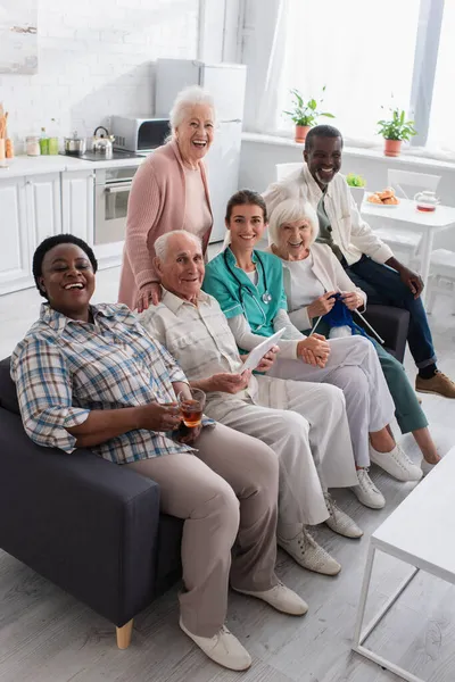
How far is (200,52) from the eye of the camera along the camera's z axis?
6133 millimetres

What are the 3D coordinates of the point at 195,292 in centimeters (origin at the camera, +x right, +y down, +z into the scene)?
(-11, -16, 237)

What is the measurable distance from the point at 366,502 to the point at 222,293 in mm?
949

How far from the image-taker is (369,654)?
1972mm

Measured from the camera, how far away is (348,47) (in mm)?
5926

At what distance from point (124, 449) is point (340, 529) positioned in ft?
3.07

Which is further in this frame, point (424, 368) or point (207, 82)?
point (207, 82)

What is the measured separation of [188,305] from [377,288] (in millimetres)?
1308

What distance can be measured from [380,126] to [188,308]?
429 cm

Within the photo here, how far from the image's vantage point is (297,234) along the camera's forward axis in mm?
2801

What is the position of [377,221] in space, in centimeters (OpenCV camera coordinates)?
(102, -82, 489)

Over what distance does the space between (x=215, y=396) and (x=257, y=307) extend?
0.44m

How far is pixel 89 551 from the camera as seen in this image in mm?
1815

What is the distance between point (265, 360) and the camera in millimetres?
2443

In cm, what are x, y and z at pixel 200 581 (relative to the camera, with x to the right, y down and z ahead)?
(-7, 64, 189)

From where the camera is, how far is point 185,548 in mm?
1908

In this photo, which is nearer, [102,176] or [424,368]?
[424,368]

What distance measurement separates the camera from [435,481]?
217cm

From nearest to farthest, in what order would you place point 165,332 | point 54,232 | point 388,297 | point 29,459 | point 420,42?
point 29,459 < point 165,332 < point 388,297 < point 54,232 < point 420,42

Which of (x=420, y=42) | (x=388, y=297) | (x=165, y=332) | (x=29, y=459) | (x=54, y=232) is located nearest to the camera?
(x=29, y=459)

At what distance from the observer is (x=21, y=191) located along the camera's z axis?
176 inches

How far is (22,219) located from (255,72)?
2.97 m
